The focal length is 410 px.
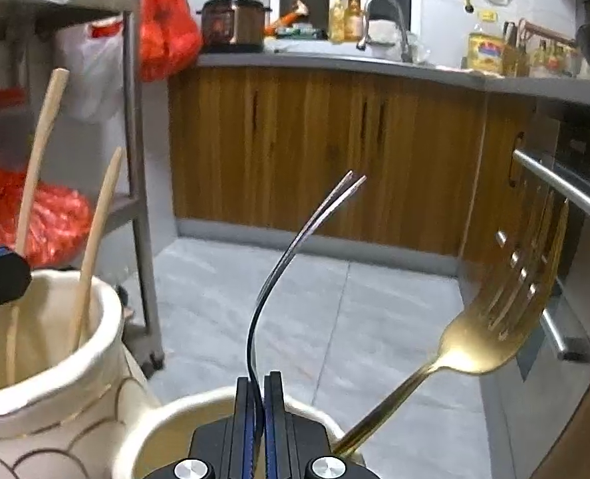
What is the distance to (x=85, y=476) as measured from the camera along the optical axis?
99 millimetres

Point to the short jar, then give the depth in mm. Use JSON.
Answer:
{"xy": [154, 435], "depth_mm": 121}

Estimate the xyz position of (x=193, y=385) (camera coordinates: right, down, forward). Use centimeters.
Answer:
(-25.1, 36.1, 94.9)

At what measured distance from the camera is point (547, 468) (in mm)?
488

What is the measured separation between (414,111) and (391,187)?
0.966 ft

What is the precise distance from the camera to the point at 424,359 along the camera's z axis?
109.3 cm

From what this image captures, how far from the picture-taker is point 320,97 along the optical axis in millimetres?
1412

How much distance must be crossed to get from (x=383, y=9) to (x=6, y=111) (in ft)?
5.630

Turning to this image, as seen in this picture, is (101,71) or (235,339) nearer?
(101,71)

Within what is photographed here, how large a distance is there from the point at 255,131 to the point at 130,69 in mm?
824

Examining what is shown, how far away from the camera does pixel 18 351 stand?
134mm

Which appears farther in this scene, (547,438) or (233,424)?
(547,438)

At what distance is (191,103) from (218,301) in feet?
2.591

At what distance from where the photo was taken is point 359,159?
4.817 ft

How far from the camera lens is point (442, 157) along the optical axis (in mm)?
1393

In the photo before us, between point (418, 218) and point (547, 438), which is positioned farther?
point (418, 218)

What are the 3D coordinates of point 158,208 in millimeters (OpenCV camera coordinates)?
(-555, -136, 1616)

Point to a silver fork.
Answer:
[294,249]

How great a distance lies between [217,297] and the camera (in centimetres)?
134.2
